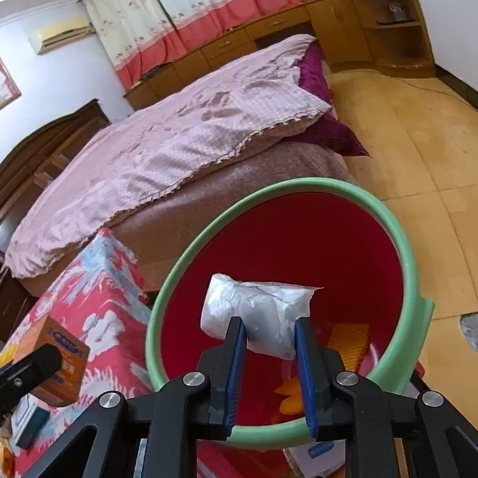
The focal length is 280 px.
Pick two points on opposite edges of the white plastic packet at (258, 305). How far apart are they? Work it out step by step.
Actual size ~ 3.2 cm
Opposite edges: (248, 348), (264, 282)
Size in pixels = sqrt((264 - 248)**2 + (348 - 282)**2) = 68 px
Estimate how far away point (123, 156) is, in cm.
116.4
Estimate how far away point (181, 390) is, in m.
0.070
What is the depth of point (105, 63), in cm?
235.3
